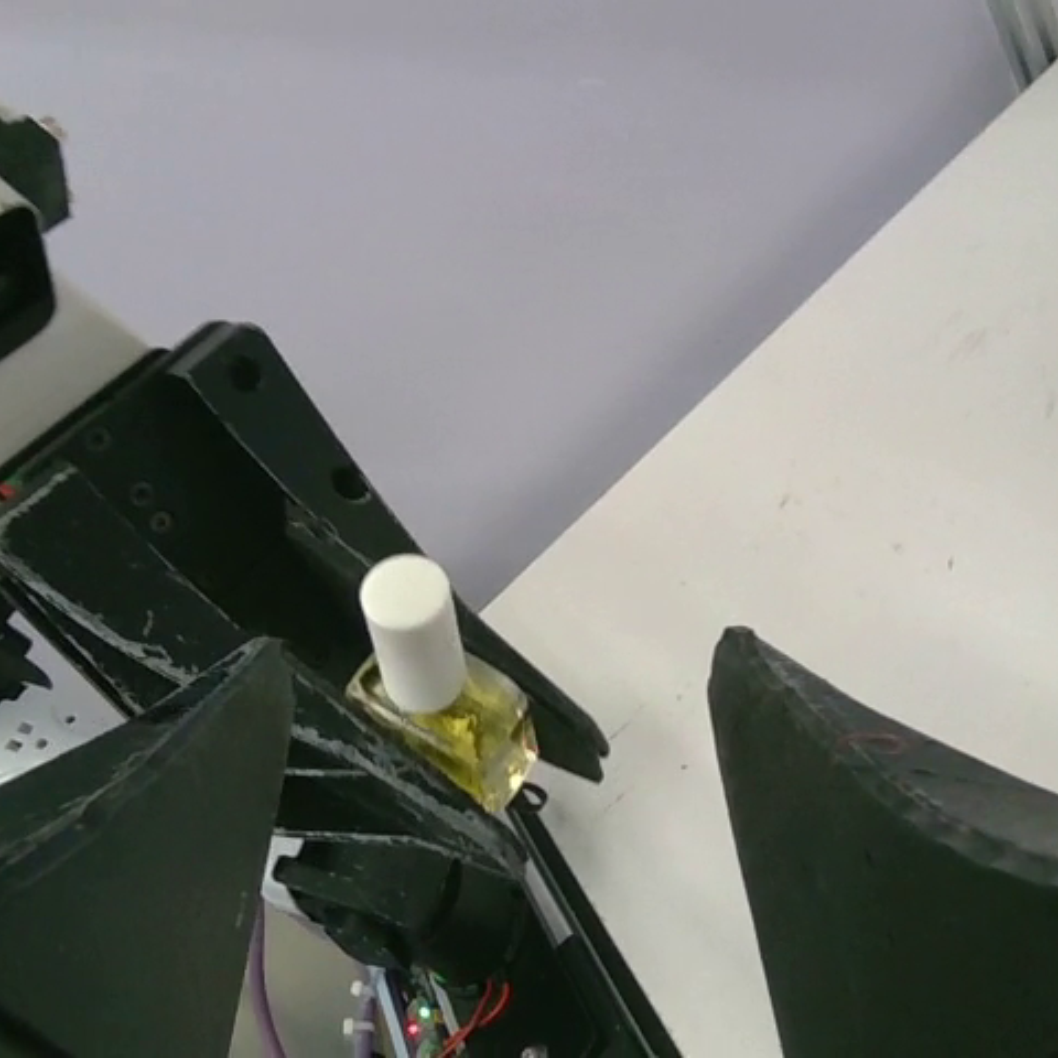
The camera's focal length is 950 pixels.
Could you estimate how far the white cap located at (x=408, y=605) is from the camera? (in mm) 164 millimetres.
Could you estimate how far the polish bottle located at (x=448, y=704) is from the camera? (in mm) 182 millimetres.
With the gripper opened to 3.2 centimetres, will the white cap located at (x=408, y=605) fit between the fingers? Yes.
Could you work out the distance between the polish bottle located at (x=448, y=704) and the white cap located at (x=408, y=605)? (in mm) 27 millimetres.
